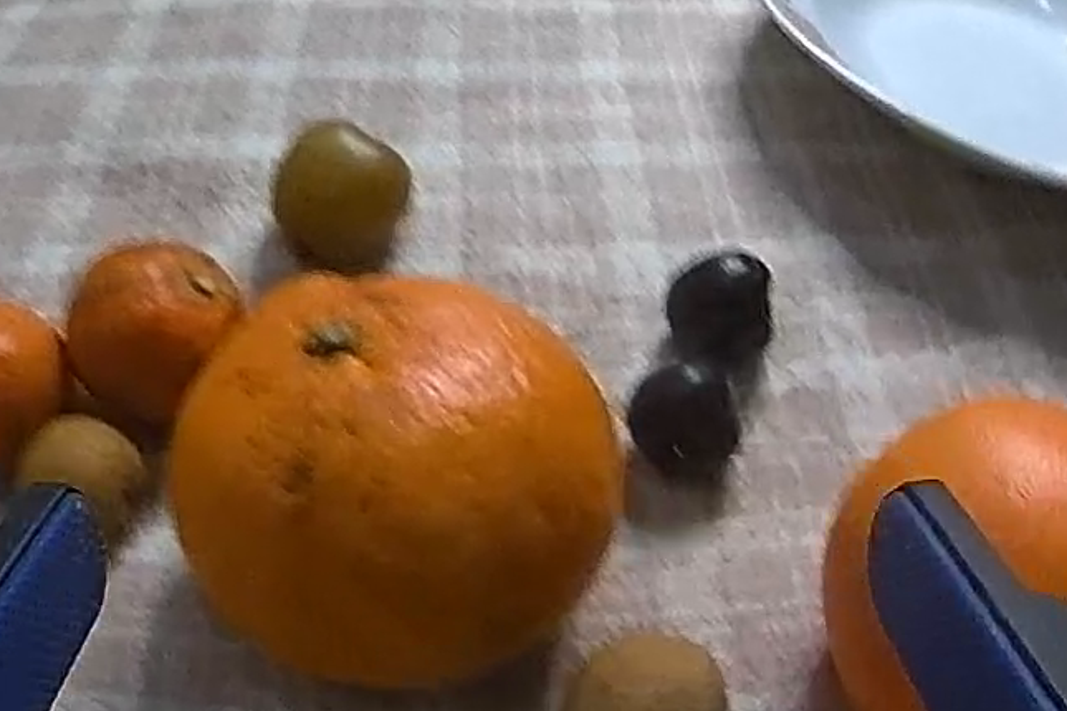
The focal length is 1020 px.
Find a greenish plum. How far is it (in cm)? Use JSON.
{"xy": [339, 190], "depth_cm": 22.8}
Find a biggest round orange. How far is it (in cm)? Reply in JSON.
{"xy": [397, 477], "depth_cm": 13.5}
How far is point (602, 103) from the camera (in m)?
0.290
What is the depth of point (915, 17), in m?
0.320
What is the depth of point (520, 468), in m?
0.141
